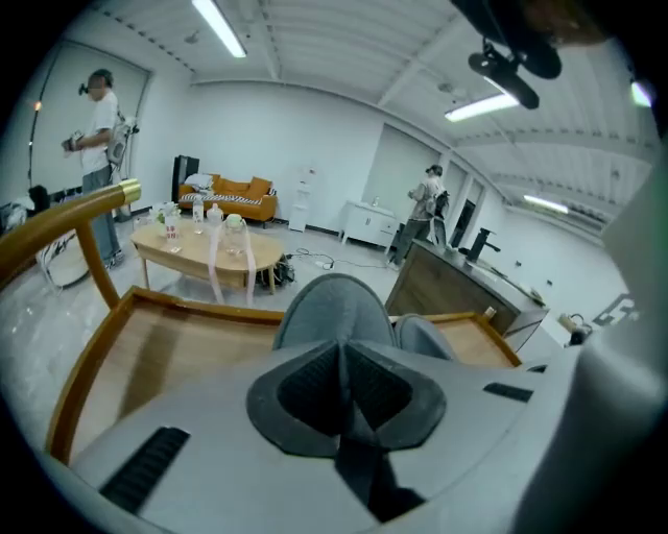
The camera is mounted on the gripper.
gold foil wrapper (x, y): No gold foil wrapper in this image.
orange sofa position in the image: 224,196
